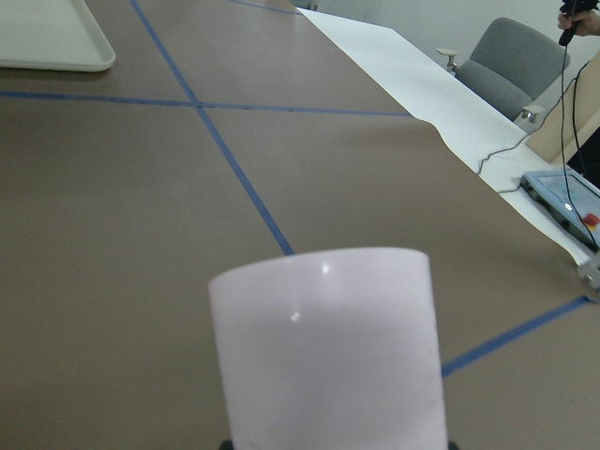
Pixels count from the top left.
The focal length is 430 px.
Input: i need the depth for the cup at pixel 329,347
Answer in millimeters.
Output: Approximately 110 millimeters.
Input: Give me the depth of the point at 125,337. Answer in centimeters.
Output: The camera is 28.3 centimeters from the point at 125,337.
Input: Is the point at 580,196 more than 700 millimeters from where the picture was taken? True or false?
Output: True.
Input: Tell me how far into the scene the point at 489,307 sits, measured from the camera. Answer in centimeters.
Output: That's 44.1 centimeters.
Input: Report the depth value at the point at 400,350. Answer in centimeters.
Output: Looks like 11.5 centimeters.
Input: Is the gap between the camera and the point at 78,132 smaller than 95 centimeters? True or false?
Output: True.
